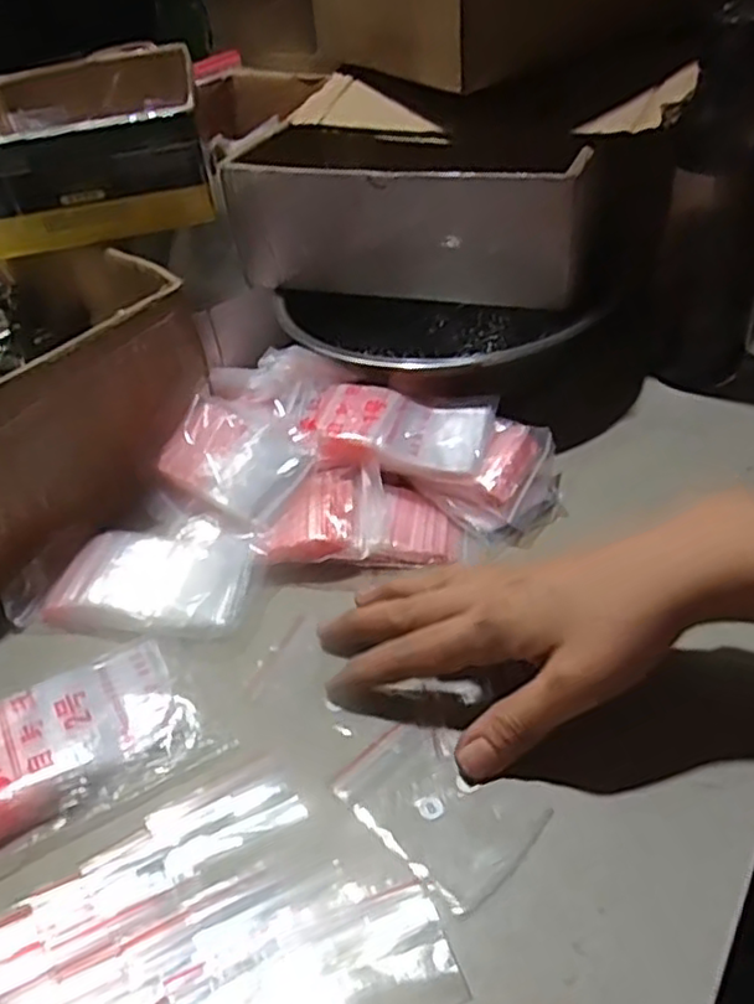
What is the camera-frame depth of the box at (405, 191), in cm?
58.2
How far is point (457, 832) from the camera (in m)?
0.33
